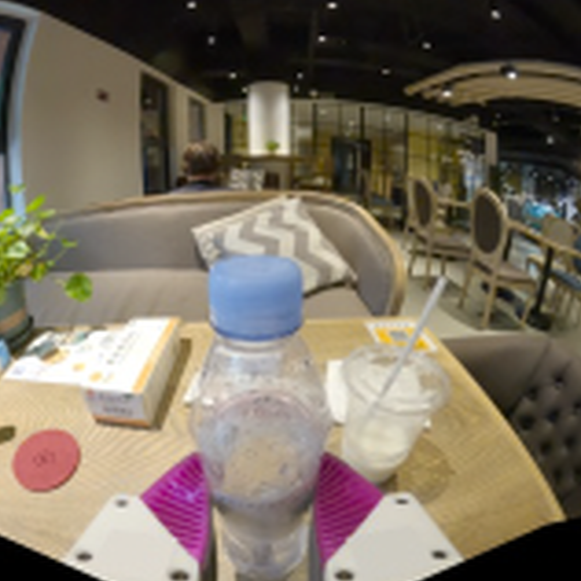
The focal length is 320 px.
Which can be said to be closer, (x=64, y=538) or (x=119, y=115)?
(x=64, y=538)

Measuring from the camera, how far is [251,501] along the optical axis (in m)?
0.091

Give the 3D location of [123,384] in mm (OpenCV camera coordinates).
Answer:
(-169, 92, 284)

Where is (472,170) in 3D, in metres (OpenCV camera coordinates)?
(3.870, -2.615, 5.627)

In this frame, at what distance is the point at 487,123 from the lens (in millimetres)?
4868

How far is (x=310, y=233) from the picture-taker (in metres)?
1.213

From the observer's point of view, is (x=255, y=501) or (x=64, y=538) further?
(x=64, y=538)

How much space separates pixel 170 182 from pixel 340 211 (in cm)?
364.3

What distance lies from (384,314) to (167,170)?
4.047 m

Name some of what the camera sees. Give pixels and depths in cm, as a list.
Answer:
- straw [424,318]: 21.2 cm
- wooden counter [483,468]: 25.0 cm
- sofa [163,259]: 136.7 cm

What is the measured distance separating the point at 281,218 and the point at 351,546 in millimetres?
1217

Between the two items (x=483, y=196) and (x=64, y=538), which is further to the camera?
(x=483, y=196)

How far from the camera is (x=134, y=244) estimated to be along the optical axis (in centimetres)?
134.3

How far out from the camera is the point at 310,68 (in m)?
4.220

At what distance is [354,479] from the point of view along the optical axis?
0.104 metres

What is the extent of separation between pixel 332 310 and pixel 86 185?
2.166 meters

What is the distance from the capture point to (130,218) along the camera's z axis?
132.0 centimetres

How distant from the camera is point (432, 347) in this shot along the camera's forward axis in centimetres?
48.4
